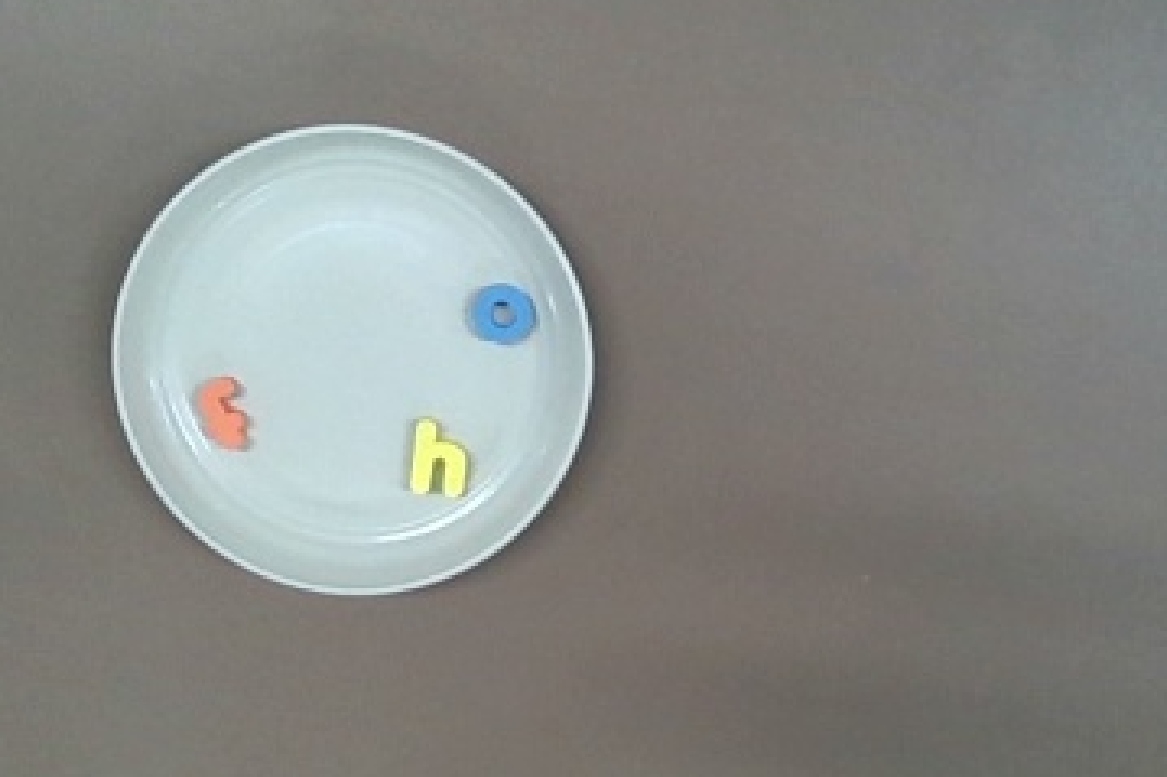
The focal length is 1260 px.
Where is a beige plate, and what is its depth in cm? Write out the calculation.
Pixel: (316, 242)
Edge pixels: (112, 360), (593, 360)
Size in pixels = 593 - 112 = 481 px
Actual size ~ 20.0 cm
Distance from the camera = focal length * actual size / size in pixels = 1260 * 20.0 / 481 = 52.4 cm
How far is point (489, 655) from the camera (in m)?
0.58
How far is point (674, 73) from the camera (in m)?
0.53
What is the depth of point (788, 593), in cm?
57.7
